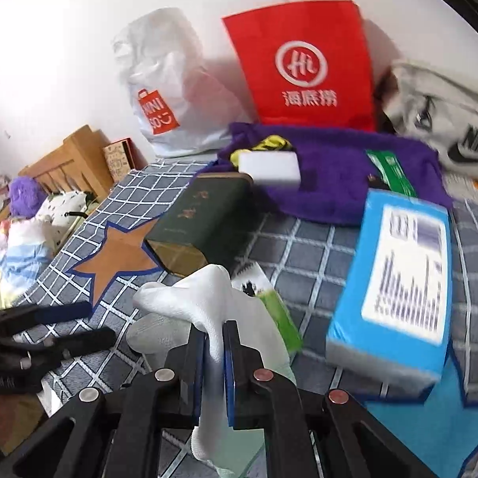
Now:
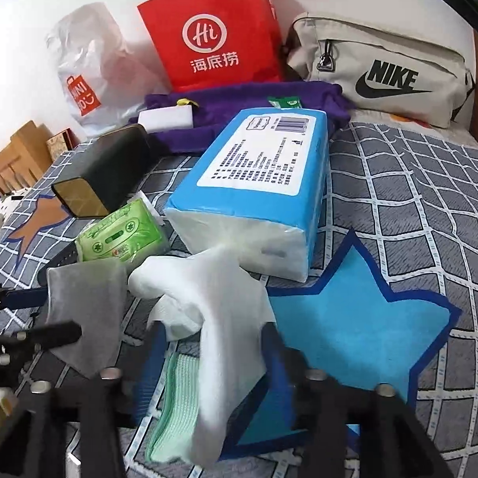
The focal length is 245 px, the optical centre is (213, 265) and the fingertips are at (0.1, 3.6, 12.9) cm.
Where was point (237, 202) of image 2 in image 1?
[399, 347]
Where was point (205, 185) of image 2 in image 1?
[371, 320]
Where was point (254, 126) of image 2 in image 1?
[397, 231]
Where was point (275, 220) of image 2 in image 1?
[424, 367]
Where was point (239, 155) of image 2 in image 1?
[393, 278]
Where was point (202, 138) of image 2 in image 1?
[320, 208]
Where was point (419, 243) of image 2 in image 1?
out of view
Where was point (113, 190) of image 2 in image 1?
[218, 250]
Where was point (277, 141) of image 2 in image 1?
[422, 262]
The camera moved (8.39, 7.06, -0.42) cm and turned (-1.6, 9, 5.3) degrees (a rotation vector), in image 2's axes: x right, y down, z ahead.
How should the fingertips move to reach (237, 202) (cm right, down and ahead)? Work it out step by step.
In image 1: (399, 347)
Lens distortion: too large to triangulate
Depth ≈ 13.0 cm
Right of the camera = (x - centre x) * depth / focal length = (237 - 213) * 13.0 / 245 = 1.3 cm
Down from the camera = (y - centre y) * depth / focal length = (202 - 265) * 13.0 / 245 = -3.3 cm
Offset = (right, down, depth) - fingertips = (1.3, -3.3, 13.0) - (0.1, 3.6, 12.9) = (1.2, -6.9, 0.1) cm
Is that point where the fingertips would close? no
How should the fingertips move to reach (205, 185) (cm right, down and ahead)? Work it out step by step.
In image 1: (371, 320)
Lens distortion: too large to triangulate
Depth ≈ 14.6 cm
Right of the camera = (x - centre x) * depth / focal length = (205 - 213) * 14.6 / 245 = -0.5 cm
Down from the camera = (y - centre y) * depth / focal length = (185 - 265) * 14.6 / 245 = -4.8 cm
Offset = (right, down, depth) - fingertips = (-0.5, -4.8, 14.6) - (0.1, 3.6, 12.9) = (-0.6, -8.4, 1.7) cm
Is that point where the fingertips would close? no
